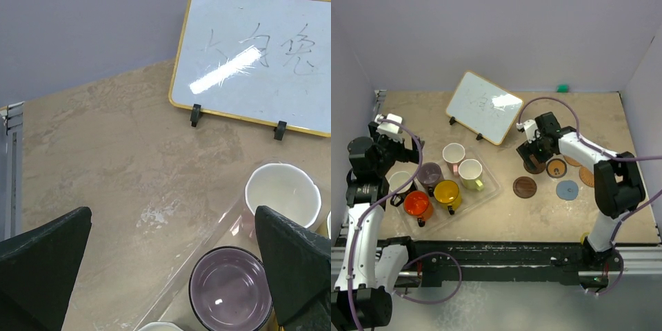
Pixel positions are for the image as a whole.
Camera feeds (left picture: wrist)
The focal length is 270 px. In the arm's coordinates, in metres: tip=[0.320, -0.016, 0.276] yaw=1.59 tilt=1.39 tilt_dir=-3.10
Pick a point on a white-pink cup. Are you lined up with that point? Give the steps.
White-pink cup: at (284, 195)
Spot straight below the gripper: (198, 272)
Gap right in the image ≈ 0.112 m
Gap up in the image ≈ 0.091 m
Image right, in the arm's axes = (cos(yaw), sin(yaw)) = (cos(1.59), sin(1.59)) = (-0.019, 1.000)
Image up, in the arm's axes = (-sin(yaw), cos(yaw)) = (-1.000, -0.019)
Move = gap right × image right + gap up × image up = 0.112 × (-0.019, 1.000) + 0.091 × (-1.000, -0.019) = (-0.093, 0.110) m
New position = tip + move = (0.320, -0.016) + (-0.093, 0.110) = (0.227, 0.094) m
Distance to move = √((-0.093)² + 0.110²) = 0.144 m
Lined up (within 0.02 m)? 0.144 ≥ 0.02, so no
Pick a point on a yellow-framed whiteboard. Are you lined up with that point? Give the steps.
Yellow-framed whiteboard: at (273, 62)
Spot straight below the gripper: (198, 272)
Gap right in the image ≈ 0.135 m
Gap up in the image ≈ 0.324 m
Image right, in the arm's axes = (cos(yaw), sin(yaw)) = (cos(1.59), sin(1.59)) = (-0.019, 1.000)
Image up, in the arm's axes = (-sin(yaw), cos(yaw)) = (-1.000, -0.019)
Move = gap right × image right + gap up × image up = 0.135 × (-0.019, 1.000) + 0.324 × (-1.000, -0.019) = (-0.327, 0.129) m
New position = tip + move = (0.320, -0.016) + (-0.327, 0.129) = (-0.007, 0.113) m
Distance to move = √((-0.327)² + 0.129²) = 0.352 m
Lined up (within 0.02 m)? 0.352 ≥ 0.02, so no
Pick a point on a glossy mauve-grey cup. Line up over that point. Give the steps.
Glossy mauve-grey cup: at (230, 289)
Spot straight below the gripper: (198, 272)
Gap right in the image ≈ 0.035 m
Gap up in the image ≈ -0.016 m
Image right, in the arm's axes = (cos(yaw), sin(yaw)) = (cos(1.59), sin(1.59)) = (-0.019, 1.000)
Image up, in the arm's axes = (-sin(yaw), cos(yaw)) = (-1.000, -0.019)
Move = gap right × image right + gap up × image up = 0.035 × (-0.019, 1.000) + (-0.016) × (-1.000, -0.019) = (0.015, 0.035) m
New position = tip + move = (0.320, -0.016) + (0.015, 0.035) = (0.335, 0.019) m
Distance to move = √(0.015² + 0.035²) = 0.038 m
Already lined up (within 0.02 m)? 0.038 ≥ 0.02, so no
